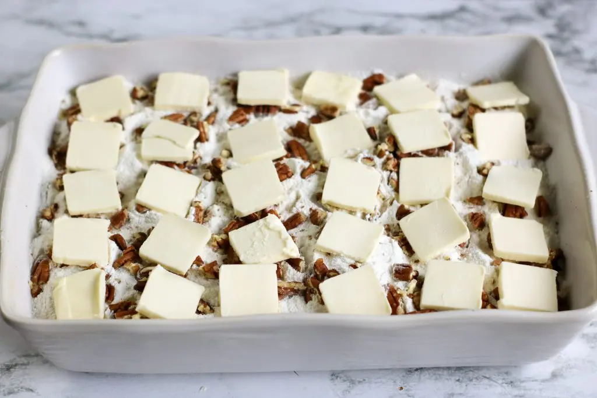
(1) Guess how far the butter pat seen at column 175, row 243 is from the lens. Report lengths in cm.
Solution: 53.0 cm
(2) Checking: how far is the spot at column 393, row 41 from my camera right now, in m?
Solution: 0.605 m
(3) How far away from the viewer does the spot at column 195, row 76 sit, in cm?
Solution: 61.3 cm
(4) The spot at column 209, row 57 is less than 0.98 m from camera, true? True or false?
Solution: true
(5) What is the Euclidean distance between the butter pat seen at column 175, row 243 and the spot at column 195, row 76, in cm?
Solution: 13.6 cm
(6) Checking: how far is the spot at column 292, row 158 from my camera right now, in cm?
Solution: 57.5 cm
